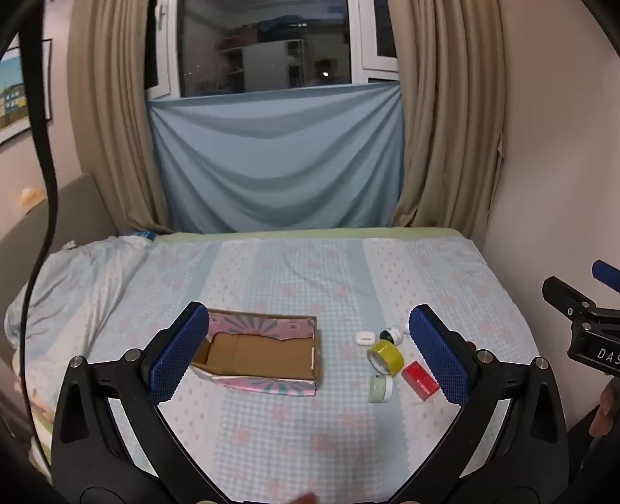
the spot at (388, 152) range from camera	39.7 inches
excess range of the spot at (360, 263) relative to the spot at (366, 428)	16.5 inches
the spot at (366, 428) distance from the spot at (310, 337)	11.5 inches
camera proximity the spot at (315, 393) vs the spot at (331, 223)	the spot at (315, 393)
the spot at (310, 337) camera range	24.1 inches
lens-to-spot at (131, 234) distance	39.4 inches
